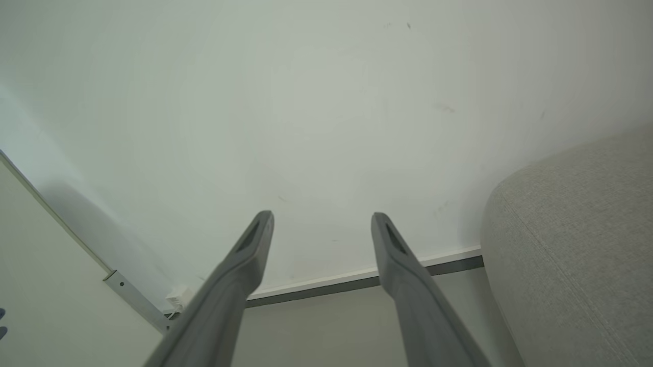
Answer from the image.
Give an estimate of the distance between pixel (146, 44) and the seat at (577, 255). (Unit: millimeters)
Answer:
812 millimeters.
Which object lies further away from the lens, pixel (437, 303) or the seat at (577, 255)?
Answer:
The seat at (577, 255).
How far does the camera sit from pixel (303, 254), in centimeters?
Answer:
75.6 centimeters.
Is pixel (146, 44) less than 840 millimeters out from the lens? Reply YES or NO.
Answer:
YES.
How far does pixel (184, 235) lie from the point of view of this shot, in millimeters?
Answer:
811 millimeters.
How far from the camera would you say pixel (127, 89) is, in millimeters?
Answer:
589 millimeters.
